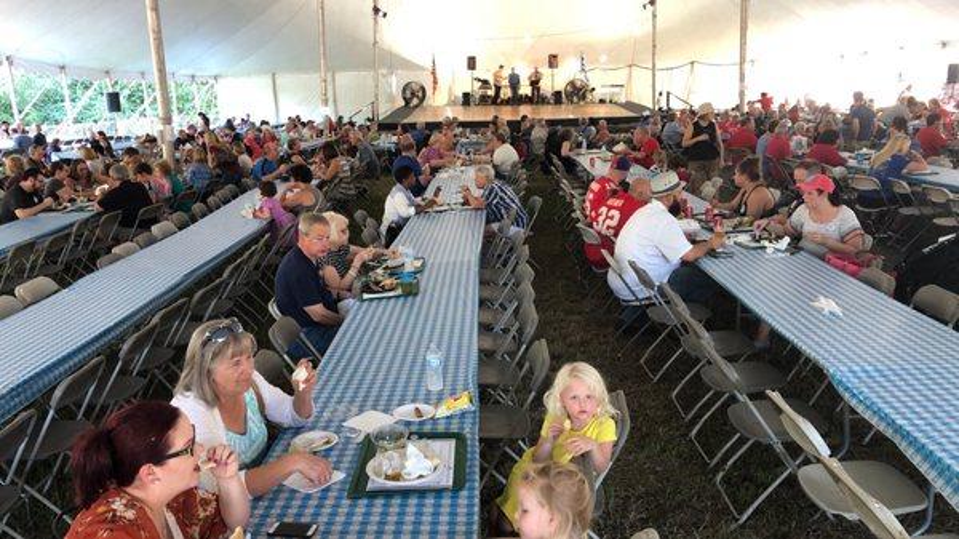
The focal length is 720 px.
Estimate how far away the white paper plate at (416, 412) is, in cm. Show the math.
Opposite edges: (392, 411), (435, 411)
Actual size: about 19.7 cm
Size in pixels = 435 - 392 = 43 px
Depth = focal length * actual size / size in pixels = 720 * 19.7 / 43 = 329.9 cm
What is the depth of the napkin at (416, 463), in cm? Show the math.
Opposite edges: (410, 442), (410, 480)
Actual size: about 14.6 cm
Size in pixels = 480 - 442 = 38 px
Depth = focal length * actual size / size in pixels = 720 * 14.6 / 38 = 276.6 cm
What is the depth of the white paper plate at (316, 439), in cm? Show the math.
Opposite edges: (291, 441), (338, 441)
Actual size: about 20.0 cm
Size in pixels = 338 - 291 = 47 px
Depth = focal length * actual size / size in pixels = 720 * 20.0 / 47 = 306.4 cm
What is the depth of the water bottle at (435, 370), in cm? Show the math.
Opposite edges: (434, 344), (434, 392)
Actual size: about 23.2 cm
Size in pixels = 392 - 344 = 48 px
Depth = focal length * actual size / size in pixels = 720 * 23.2 / 48 = 348.0 cm
